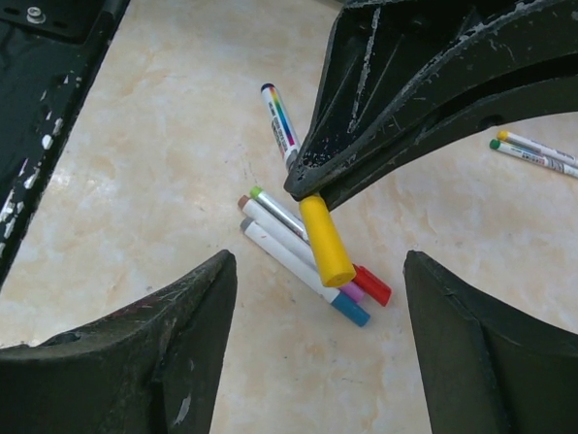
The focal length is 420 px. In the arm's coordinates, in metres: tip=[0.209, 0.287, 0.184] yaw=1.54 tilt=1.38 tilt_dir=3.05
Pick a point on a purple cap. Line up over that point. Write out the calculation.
Purple cap: pixel (353, 295)
Where the gripper would land: (323, 261)
Error right in the image ≈ 0.079 m
Error up in the image ≈ 0.041 m (as if seen from straight overhead; perspective puts the point's pixel below the landing spot)
Image right, in the arm's axes = (cos(yaw), sin(yaw)) = (cos(1.54), sin(1.54)) = (0.031, 1.000)
Image up, in the arm's axes = (-sin(yaw), cos(yaw)) = (-1.000, 0.031)
Move = error right × image right + error up × image up = 0.079 × (0.031, 1.000) + 0.041 × (-1.000, 0.031) = (-0.039, 0.080) m
New position = tip + move = (0.209, 0.287) + (-0.039, 0.080) = (0.170, 0.367) m
Length of the move = √((-0.039)² + 0.080²) = 0.089 m
Lined up already (within 0.02 m)? 0.089 ≥ 0.02, so no
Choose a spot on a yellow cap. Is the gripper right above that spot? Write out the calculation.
Yellow cap: pixel (336, 268)
Where the gripper would land: (323, 261)
Error right in the image ≈ 0.003 m
Error up in the image ≈ -0.004 m
Image right, in the arm's axes = (cos(yaw), sin(yaw)) = (cos(1.54), sin(1.54)) = (0.031, 1.000)
Image up, in the arm's axes = (-sin(yaw), cos(yaw)) = (-1.000, 0.031)
Move = error right × image right + error up × image up = 0.003 × (0.031, 1.000) + (-0.004) × (-1.000, 0.031) = (0.004, 0.003) m
New position = tip + move = (0.209, 0.287) + (0.004, 0.003) = (0.213, 0.290) m
Length of the move = √(0.004² + 0.003²) = 0.005 m
Lined up (within 0.02 m)? 0.005 < 0.02, so yes
